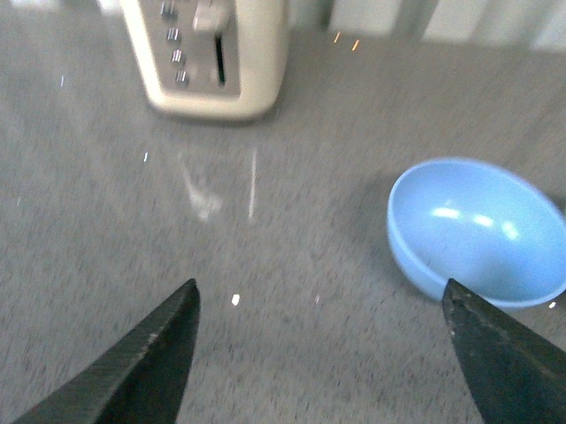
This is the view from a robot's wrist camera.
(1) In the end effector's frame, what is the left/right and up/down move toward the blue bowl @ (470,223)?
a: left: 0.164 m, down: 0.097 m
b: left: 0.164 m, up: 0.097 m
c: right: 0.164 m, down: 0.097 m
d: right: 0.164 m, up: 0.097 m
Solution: c
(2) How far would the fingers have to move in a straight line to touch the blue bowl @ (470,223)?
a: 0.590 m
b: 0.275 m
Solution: b
